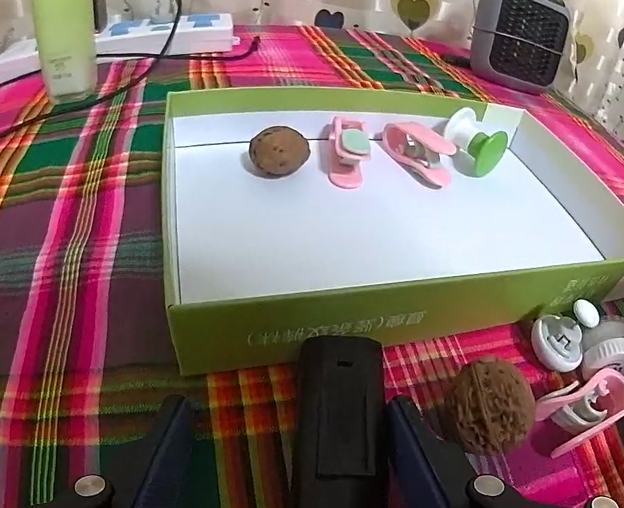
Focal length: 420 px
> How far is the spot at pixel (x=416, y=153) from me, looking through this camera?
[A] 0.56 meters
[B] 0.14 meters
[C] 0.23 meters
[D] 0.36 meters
[C]
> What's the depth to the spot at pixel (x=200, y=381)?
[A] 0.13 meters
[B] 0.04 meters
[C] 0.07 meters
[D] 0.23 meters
[A]
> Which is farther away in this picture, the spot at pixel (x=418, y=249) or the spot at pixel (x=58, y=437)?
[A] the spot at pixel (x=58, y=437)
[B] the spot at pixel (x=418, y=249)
[B]
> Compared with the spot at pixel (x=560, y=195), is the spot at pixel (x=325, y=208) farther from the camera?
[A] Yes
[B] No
[B]
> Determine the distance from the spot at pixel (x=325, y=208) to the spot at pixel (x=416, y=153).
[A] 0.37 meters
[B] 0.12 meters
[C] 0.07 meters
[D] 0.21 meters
[C]
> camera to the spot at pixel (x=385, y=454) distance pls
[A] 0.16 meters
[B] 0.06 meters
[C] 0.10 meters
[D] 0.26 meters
[C]
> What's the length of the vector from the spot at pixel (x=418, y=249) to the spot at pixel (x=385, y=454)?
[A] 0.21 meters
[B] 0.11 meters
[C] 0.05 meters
[B]
